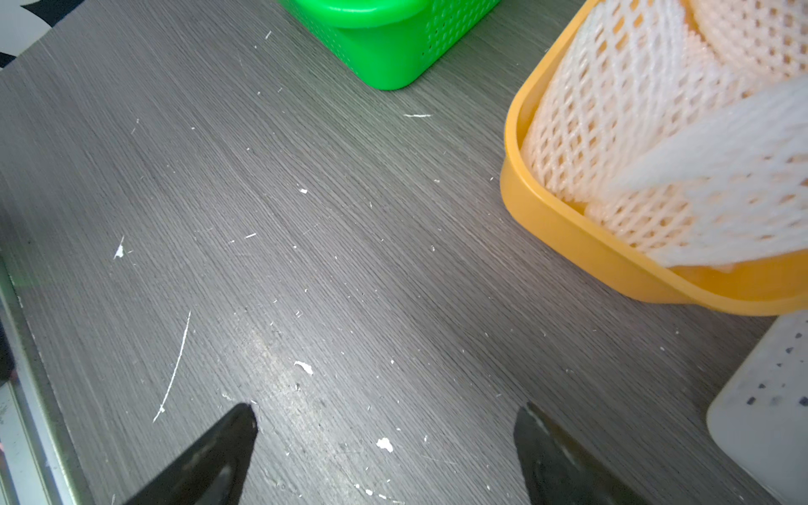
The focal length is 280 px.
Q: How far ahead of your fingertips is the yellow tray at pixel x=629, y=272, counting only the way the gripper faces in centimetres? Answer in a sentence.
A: Projected onto the approach axis, the distance from the fingertips to the yellow tray at pixel x=629, y=272 comes to 7.0 cm.
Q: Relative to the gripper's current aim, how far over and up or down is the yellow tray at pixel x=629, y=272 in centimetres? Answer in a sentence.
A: To aim the arm at the yellow tray at pixel x=629, y=272, jog it 12.8 cm right and 1.2 cm up.
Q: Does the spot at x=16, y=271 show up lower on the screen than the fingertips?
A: No.
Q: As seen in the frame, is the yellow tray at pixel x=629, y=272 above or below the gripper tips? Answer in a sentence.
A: In the frame, the yellow tray at pixel x=629, y=272 is above the gripper tips.
